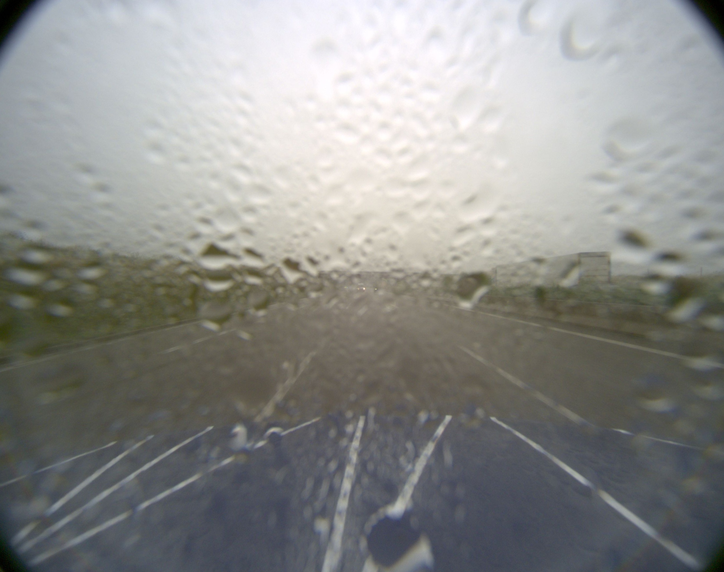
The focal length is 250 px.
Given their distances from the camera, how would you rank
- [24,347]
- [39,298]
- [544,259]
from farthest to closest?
[544,259]
[39,298]
[24,347]

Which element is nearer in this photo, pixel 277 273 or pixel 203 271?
pixel 203 271

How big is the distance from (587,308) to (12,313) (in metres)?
21.0

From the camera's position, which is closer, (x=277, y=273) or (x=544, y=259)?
(x=544, y=259)

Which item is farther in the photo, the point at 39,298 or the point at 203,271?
the point at 203,271

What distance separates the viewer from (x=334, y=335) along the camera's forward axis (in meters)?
8.68

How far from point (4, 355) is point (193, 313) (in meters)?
11.8

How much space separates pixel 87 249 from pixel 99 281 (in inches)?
451

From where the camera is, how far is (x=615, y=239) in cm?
2008

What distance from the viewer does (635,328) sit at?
6776 millimetres

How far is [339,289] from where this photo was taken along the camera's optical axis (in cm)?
407

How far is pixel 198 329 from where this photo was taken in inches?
445

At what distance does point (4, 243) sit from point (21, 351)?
20120 millimetres

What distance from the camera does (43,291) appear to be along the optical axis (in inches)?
455

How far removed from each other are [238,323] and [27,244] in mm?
22143

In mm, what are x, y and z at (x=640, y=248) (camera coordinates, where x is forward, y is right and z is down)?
(19141, 20826, -3057)

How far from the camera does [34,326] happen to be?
33.1 ft

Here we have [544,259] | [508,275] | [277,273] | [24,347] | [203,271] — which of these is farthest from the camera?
[277,273]

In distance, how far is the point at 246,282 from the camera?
35.3m

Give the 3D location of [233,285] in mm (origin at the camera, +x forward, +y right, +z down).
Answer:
(30128, -15383, -433)

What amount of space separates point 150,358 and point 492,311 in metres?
14.6

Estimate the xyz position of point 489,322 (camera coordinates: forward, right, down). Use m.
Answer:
(10.49, 5.21, 1.39)

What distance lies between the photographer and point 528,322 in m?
10.3
